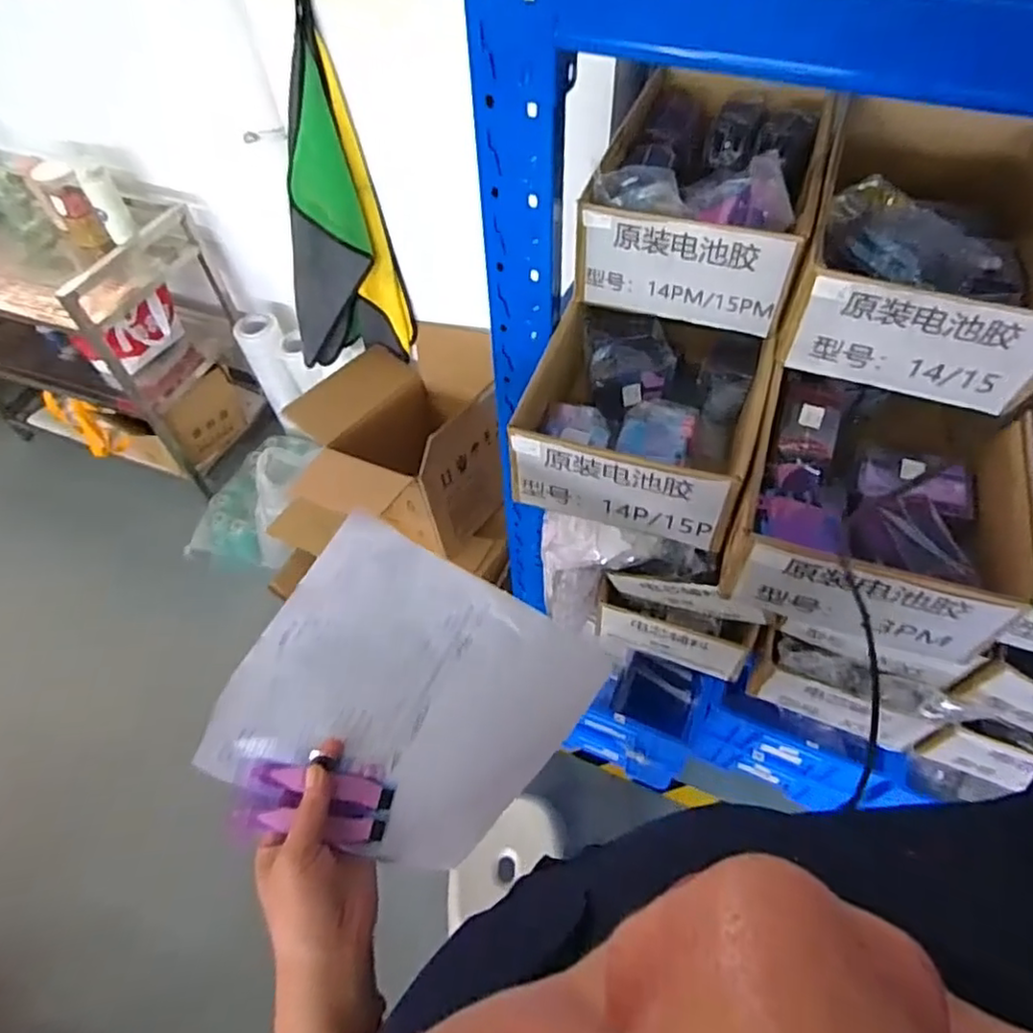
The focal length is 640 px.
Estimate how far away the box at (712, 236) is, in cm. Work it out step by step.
Edge pixels: (724, 76), (677, 321)
True span ≈ 29.1 cm
Span in pixels = √((724 − 677)² + (321 − 76)²) = 249 px
Distance from the camera = focal length × true span / span in pixels = 640 × 29.1 / 249 = 74.8 cm
